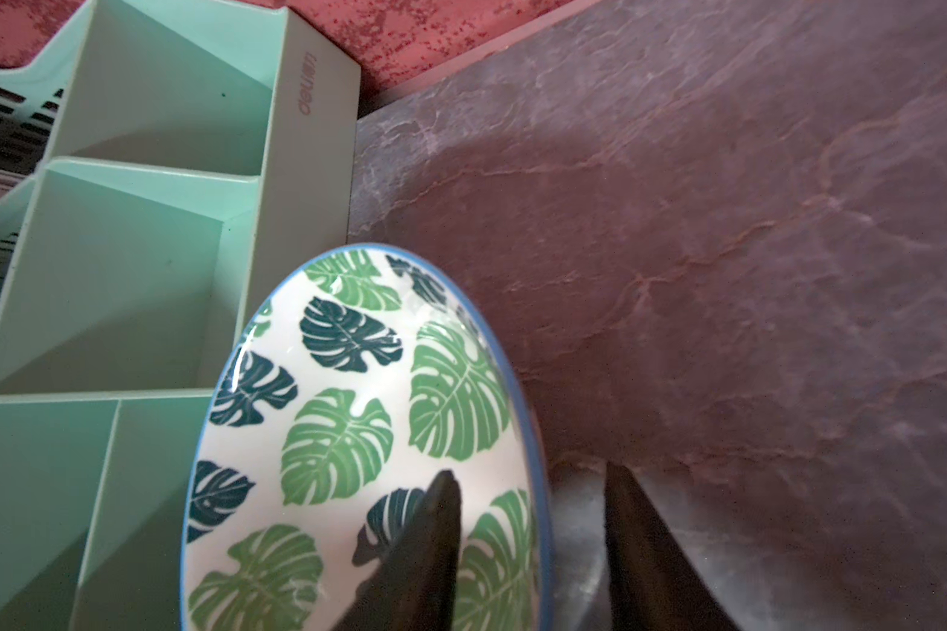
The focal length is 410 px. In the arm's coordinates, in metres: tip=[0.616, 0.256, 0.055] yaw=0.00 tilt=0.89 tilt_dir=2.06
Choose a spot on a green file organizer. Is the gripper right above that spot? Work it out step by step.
Green file organizer: at (189, 186)
Where the gripper would land: (583, 470)
Gap right in the picture ~ -0.151 m
Gap up in the picture ~ 0.097 m
Picture right, in the arm's axes = (cos(yaw), sin(yaw)) = (cos(0.00), sin(0.00)) = (1.000, 0.000)
Picture up, in the arm's axes = (-sin(yaw), cos(yaw)) = (0.000, 1.000)
Move = gap right * picture right + gap up * picture up = -0.151 * (1.000, 0.000) + 0.097 * (0.000, 1.000) = (-0.151, 0.097) m
New position = tip + move = (0.616, 0.256) + (-0.151, 0.097) = (0.465, 0.353) m
Length of the move = sqrt((-0.151)**2 + 0.097**2) = 0.179 m
Lined up (within 0.02 m)? 0.179 >= 0.02, so no
